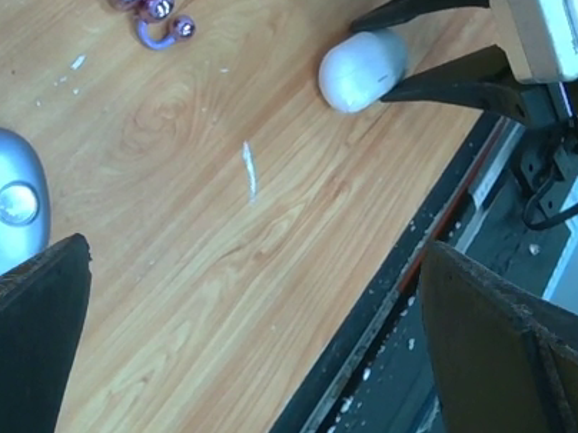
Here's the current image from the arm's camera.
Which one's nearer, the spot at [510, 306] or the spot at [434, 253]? the spot at [510, 306]
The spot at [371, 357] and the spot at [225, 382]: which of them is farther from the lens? the spot at [371, 357]
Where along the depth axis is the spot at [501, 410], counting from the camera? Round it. around 10cm
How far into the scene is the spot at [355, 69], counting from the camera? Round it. around 35cm
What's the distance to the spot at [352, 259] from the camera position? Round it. around 38cm
